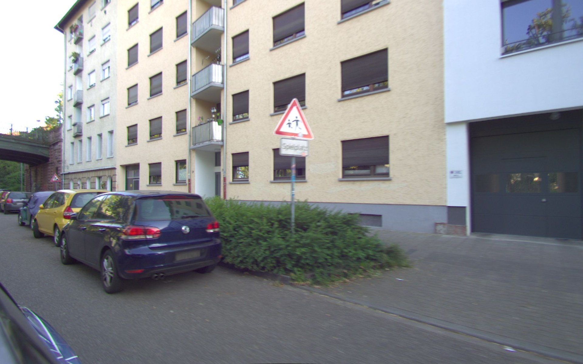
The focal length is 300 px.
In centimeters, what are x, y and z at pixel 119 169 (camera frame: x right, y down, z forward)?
(-1219, -80, 2203)

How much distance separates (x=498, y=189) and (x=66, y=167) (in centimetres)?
3480

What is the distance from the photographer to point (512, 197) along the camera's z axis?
8.19 m

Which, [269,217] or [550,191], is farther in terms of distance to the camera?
[550,191]

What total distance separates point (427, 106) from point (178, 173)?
13514 mm

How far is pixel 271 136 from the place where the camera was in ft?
41.2

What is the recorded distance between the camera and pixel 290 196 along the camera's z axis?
1186 cm

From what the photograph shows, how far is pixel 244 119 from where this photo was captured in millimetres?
13668

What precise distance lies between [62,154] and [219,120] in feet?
76.0

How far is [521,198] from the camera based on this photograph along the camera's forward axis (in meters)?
8.07

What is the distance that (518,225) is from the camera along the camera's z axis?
26.6 ft

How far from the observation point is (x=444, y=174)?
8.40m

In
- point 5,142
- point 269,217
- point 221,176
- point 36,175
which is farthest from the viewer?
point 36,175

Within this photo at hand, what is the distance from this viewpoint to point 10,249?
7.58 m

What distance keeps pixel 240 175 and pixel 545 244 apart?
1169cm

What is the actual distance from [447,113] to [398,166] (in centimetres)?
192

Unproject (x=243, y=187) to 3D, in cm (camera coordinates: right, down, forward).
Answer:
(-196, 30, 1356)

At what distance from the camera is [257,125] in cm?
1304

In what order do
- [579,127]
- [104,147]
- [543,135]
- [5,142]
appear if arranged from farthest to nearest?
[5,142]
[104,147]
[543,135]
[579,127]

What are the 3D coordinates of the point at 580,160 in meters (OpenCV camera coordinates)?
(7.14, -0.48, 7.38)

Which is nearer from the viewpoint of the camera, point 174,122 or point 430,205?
point 430,205

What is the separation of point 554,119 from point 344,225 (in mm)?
6281

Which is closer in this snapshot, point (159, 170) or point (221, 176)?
point (221, 176)
